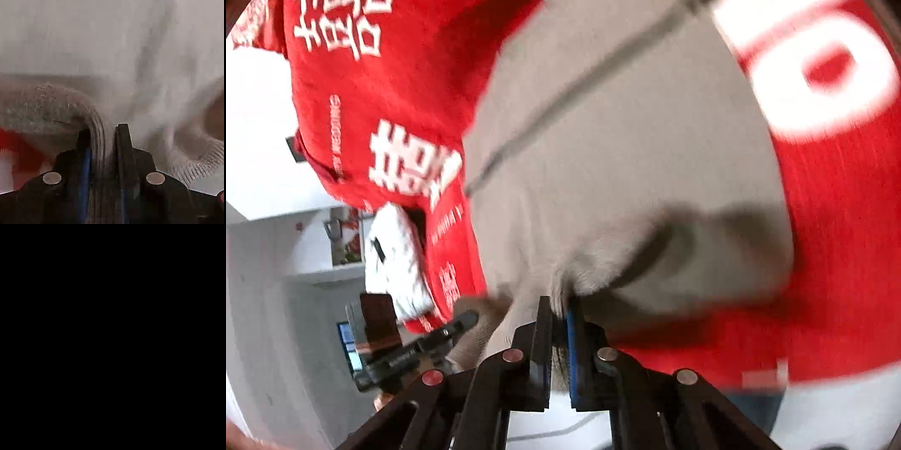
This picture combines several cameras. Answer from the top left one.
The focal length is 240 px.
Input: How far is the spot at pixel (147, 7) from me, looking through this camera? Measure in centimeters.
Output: 20.3 cm.
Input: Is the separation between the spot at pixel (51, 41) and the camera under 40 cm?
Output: Yes.
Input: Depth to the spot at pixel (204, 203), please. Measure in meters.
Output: 0.075 m.
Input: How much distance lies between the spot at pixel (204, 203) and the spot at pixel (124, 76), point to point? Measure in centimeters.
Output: 13.9 cm.
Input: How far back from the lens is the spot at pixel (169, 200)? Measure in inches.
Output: 2.8 in.
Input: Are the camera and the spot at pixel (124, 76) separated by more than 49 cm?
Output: No.
